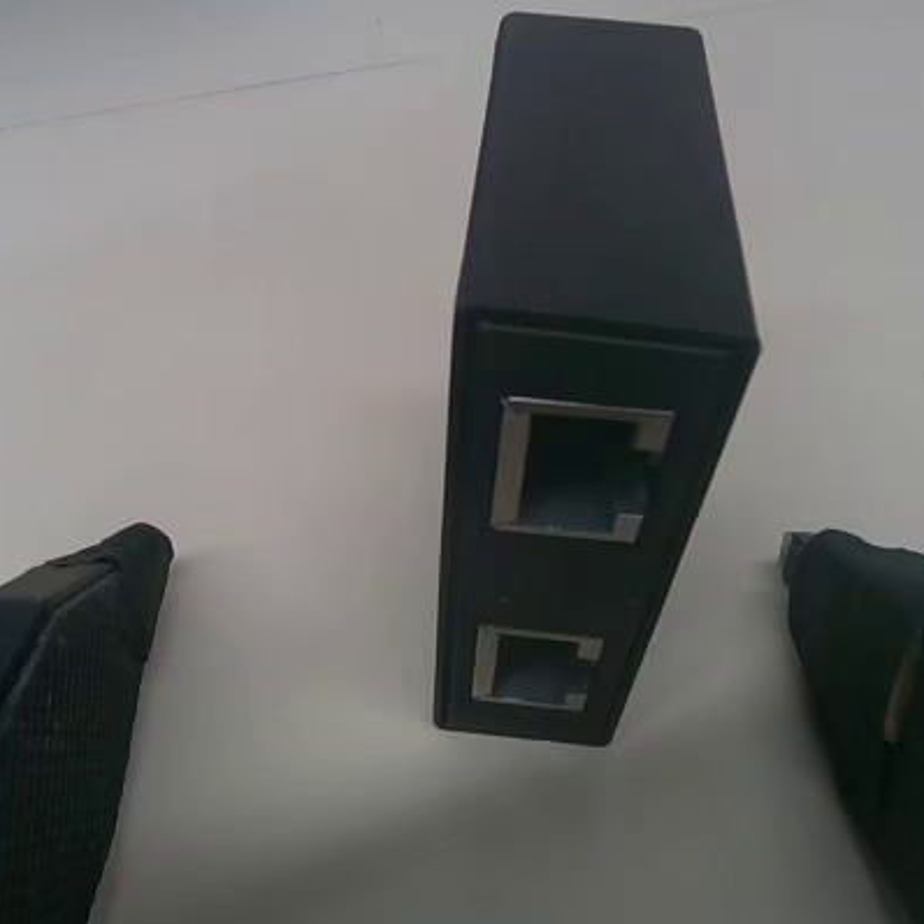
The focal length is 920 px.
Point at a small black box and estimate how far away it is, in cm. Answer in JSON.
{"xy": [595, 342], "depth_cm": 6.0}
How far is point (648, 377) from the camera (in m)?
0.061
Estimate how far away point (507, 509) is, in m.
0.070
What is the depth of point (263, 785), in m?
0.090
